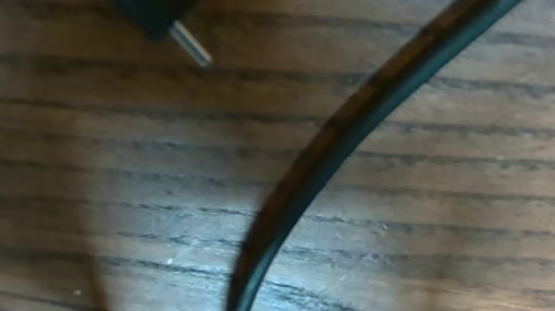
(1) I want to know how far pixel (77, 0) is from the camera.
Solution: approx. 7 centimetres
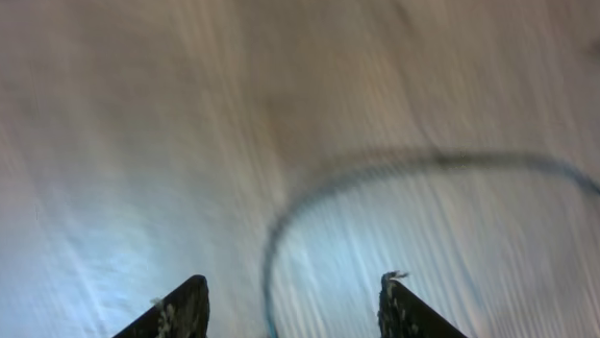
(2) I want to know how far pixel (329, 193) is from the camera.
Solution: approx. 26 centimetres
